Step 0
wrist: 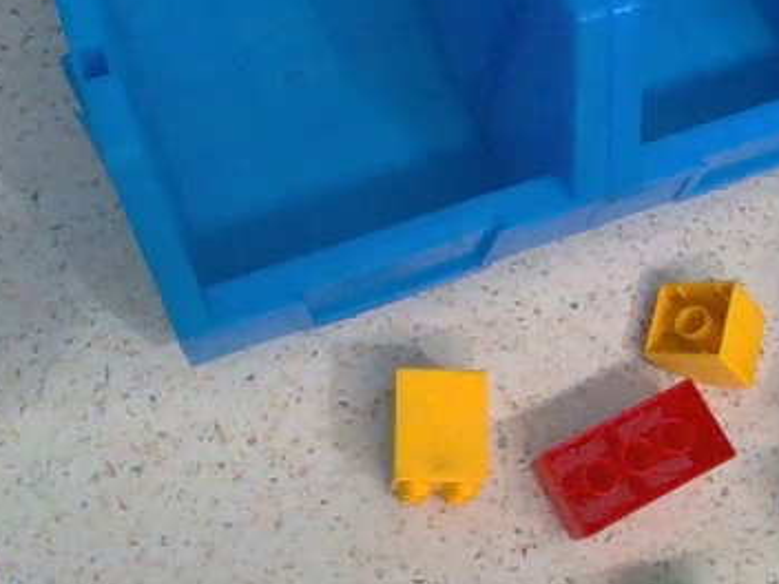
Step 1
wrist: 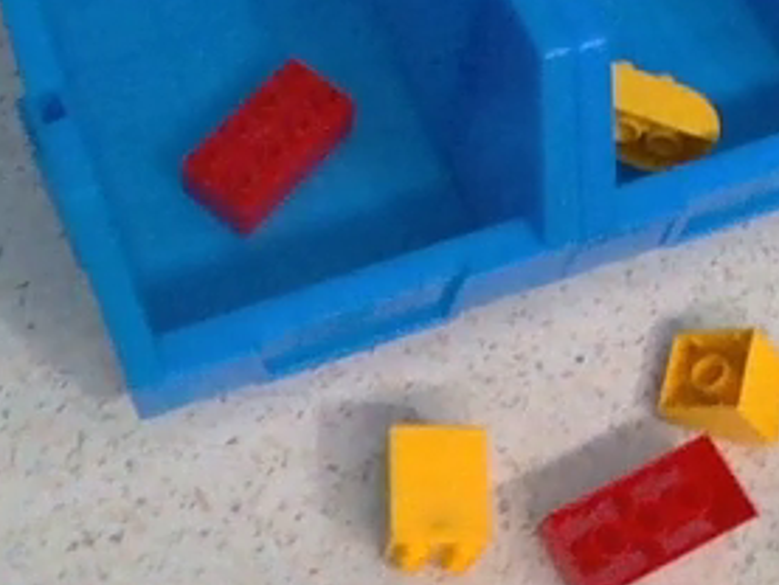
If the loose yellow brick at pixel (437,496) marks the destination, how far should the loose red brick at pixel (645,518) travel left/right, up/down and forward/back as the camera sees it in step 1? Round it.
7 centimetres to the left, 1 centimetre up and 1 centimetre back

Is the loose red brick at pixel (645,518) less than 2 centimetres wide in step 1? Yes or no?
No

